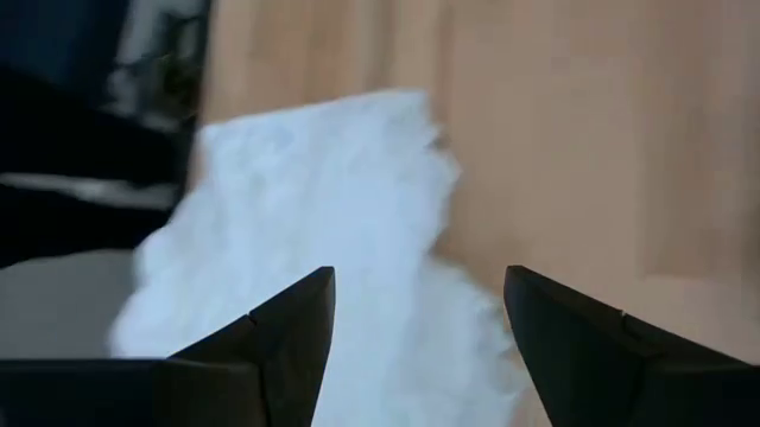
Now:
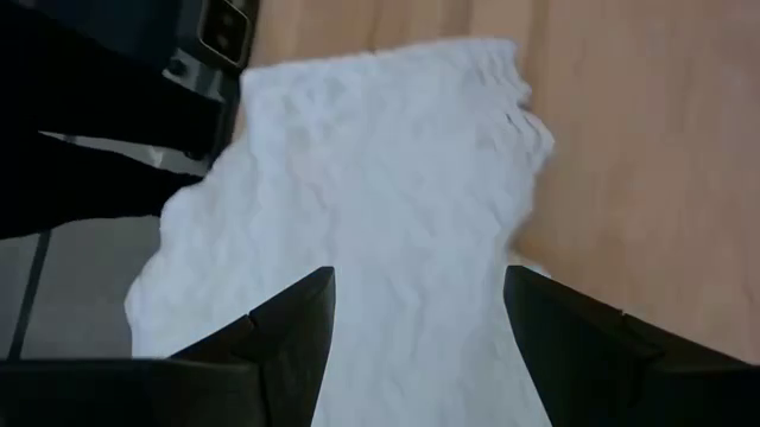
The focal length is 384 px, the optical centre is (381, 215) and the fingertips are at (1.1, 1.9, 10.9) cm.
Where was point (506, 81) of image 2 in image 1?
[424, 123]
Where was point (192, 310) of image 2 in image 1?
[175, 329]
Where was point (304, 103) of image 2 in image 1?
[258, 150]
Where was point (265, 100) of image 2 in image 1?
[225, 150]
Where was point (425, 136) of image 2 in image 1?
[360, 171]
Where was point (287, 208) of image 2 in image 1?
[253, 237]
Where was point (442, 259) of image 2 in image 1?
[381, 268]
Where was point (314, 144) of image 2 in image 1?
[269, 182]
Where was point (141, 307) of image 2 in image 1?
[128, 331]
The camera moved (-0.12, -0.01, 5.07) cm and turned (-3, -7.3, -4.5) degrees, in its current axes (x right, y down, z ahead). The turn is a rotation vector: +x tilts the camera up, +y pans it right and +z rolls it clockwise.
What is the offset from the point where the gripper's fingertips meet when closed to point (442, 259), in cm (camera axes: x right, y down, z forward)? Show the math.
Same point in image 1: (381, 268)
Lens distortion: small
Without the rotation = (381, 268) rotated by (3, 7.3, 4.5) degrees = (427, 250)
Shift in x = 427 - 442 = -15 px
Pixels from centre = 427 - 381 = 46 px
Depth = (focal length × move right - pixels from centre × move ahead) / shift = (384 × (-0.12) - 46 × 5.07) / (-15) = (-46.08 - 233.22) / (-15) = -279.3 / (-15) = 18.6 cm
Right of the camera = (x - centre x) × depth / focal length = (442 - 381) × 18.6 / 384 = 3.0 cm
Down from the camera = (y - centre y) × depth / focal length = (259 - 215) × 18.6 / 384 = 2.1 cm
Offset = (right, down, depth) - fingertips = (3.0, 2.1, 18.6) - (1.1, 1.9, 10.9) = (1.9, 0.2, 7.7) cm
Between the fingers? no
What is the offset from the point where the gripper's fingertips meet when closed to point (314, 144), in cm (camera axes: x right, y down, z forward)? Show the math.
Same point in image 1: (269, 182)
Lens distortion: small, but the parallax is too slight for a reliable depth
Estimated depth ≈ 22.0 cm
Right of the camera = (x - centre x) × depth / focal length = (314 - 381) × 22.0 / 384 = -3.8 cm
Down from the camera = (y - centre y) × depth / focal length = (144 - 215) × 22.0 / 384 = -4.1 cm
Offset = (right, down, depth) - fingertips = (-3.8, -4.1, 22.0) - (1.1, 1.9, 10.9) = (-4.9, -6.0, 11.1) cm
Between the fingers? no
